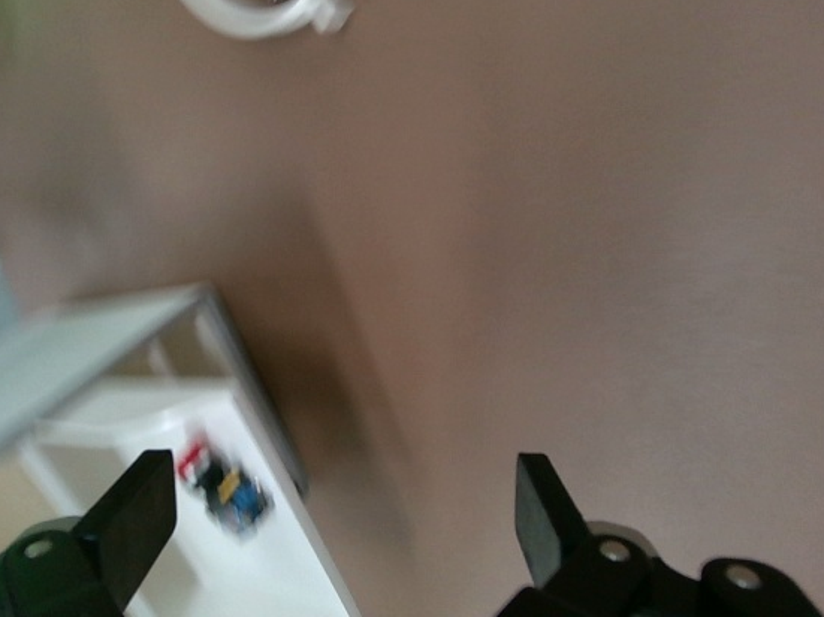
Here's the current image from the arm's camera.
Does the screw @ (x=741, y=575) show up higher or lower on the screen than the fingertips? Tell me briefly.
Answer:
The screw @ (x=741, y=575) is lower in the 2D image.
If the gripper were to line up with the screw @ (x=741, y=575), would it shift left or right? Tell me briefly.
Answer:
The lateral correction needed for the screw @ (x=741, y=575) is to the right.
